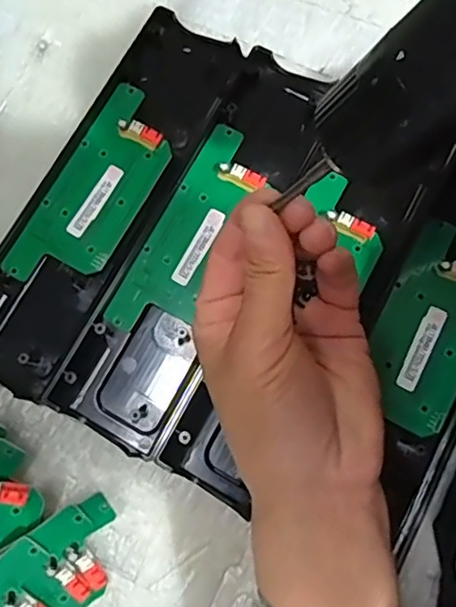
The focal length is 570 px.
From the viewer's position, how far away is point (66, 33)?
0.36m

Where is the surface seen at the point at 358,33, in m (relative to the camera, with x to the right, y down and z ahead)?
(0.087, -0.180, 0.366)

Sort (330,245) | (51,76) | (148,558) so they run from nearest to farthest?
(330,245) → (148,558) → (51,76)

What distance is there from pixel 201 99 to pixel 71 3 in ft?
0.39

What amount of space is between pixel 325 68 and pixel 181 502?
0.28m

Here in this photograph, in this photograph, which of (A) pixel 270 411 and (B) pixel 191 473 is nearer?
(A) pixel 270 411

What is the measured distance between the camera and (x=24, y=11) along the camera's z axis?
0.36 m

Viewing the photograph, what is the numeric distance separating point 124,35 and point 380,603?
1.134 feet

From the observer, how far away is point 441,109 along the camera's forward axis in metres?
0.14

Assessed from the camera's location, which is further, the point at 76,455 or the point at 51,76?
the point at 51,76

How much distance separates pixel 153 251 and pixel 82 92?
122 millimetres

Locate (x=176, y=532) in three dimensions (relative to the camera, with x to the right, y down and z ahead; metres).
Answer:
(-0.028, 0.123, 0.321)

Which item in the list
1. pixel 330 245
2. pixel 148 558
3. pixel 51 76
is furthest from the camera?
pixel 51 76

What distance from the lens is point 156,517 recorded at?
1.056ft

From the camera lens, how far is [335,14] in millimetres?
367

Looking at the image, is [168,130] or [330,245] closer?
[330,245]

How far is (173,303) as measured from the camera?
0.33 metres

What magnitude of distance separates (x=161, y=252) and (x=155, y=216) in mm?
24

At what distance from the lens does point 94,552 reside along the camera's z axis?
0.32m

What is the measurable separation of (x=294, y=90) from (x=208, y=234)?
0.371 ft

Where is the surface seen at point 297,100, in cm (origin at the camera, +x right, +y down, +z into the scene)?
(4.5, -13.1, 35.7)

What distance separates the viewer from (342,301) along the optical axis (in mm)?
236

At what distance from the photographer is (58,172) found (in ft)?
1.11
